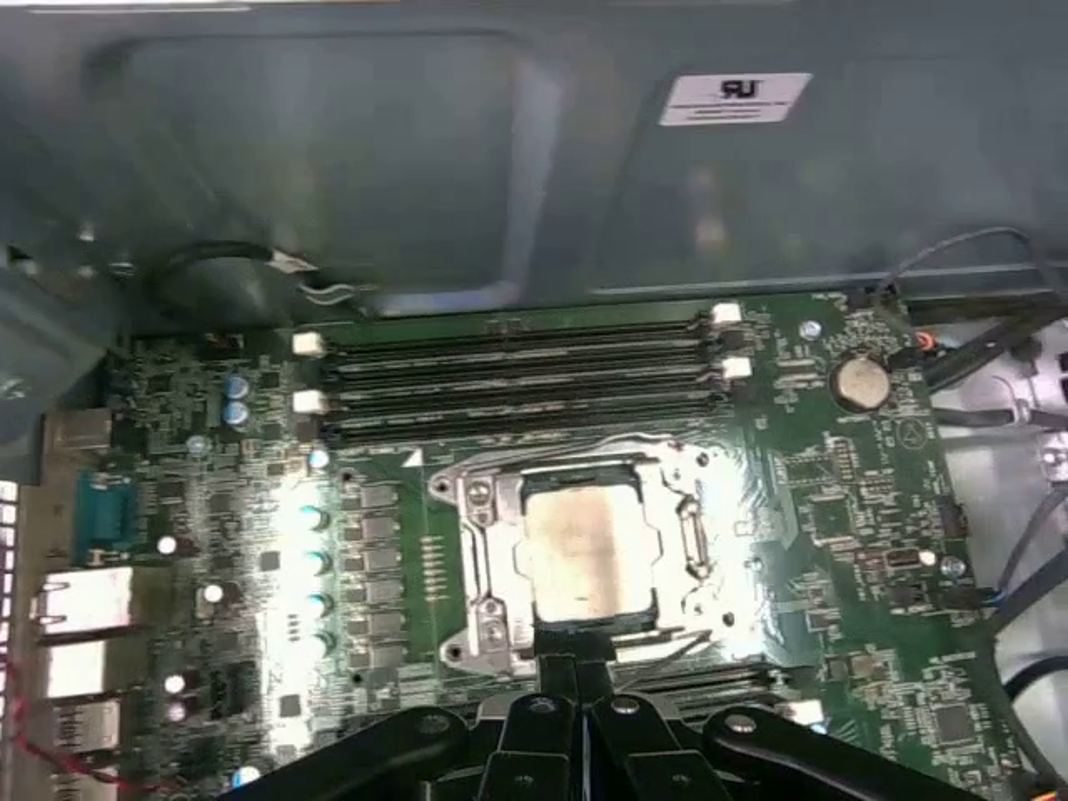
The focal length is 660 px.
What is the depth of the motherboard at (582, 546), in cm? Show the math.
Actual size ≈ 31.1 cm
Endpoints: (54, 548), (966, 546)
Size in the image = √((966 - 54)² + (548 - 546)²) = 912 px
Depth = focal length · actual size / size in the image = 660 · 31.1 / 912 = 22.5 cm
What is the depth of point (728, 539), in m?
0.24
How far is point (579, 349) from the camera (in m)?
0.25
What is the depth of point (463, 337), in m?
0.24
